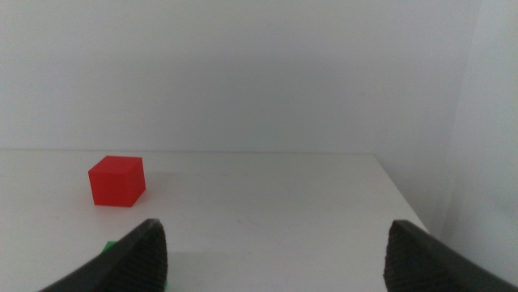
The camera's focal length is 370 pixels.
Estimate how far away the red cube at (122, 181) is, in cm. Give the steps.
Real span: about 7.2 cm
Edges: (90, 181), (145, 181)
Apparent span = 145 - 90 = 55 px
Distance from the camera = focal length * real span / apparent span = 370 * 7.2 / 55 = 48.4 cm
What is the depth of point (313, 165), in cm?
64.7
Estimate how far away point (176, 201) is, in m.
0.515
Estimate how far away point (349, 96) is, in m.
0.640
